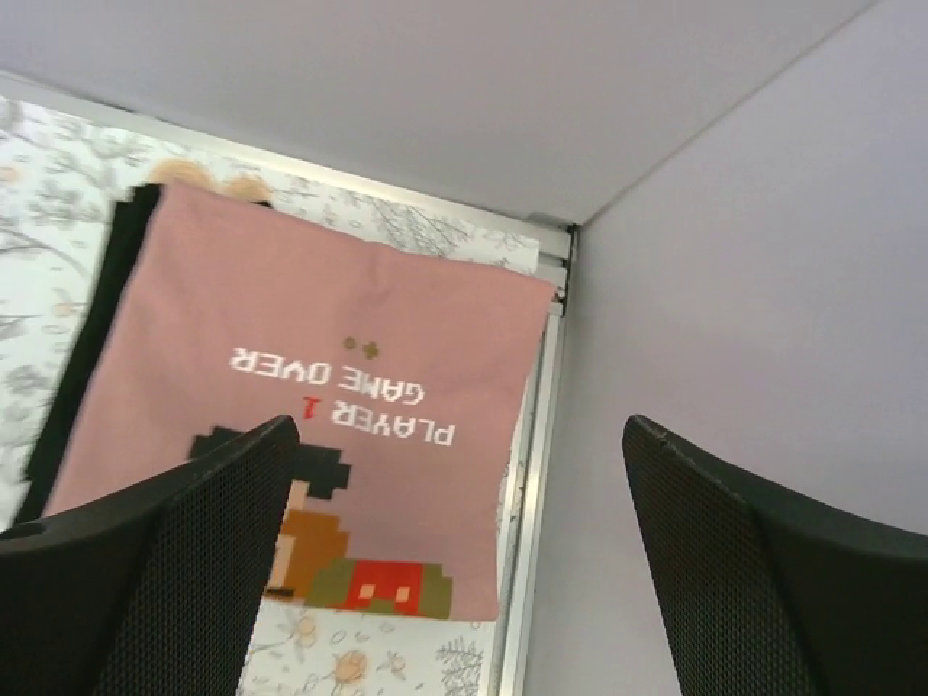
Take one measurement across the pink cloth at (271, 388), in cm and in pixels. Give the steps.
True size ≈ 24.3 cm
Edge pixels: (108, 346), (508, 450)
Apparent size = sqrt((508 - 108)^2 + (450 - 346)^2) = 413 px
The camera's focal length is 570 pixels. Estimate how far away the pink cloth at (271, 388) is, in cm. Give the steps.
Depth = focal length * true size / apparent size = 570 * 24.3 / 413 = 33.5 cm
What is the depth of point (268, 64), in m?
0.32
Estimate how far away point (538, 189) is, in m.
0.41
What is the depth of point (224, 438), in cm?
31.9
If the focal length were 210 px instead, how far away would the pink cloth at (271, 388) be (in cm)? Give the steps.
Depth = focal length * true size / apparent size = 210 * 24.3 / 413 = 12.4 cm
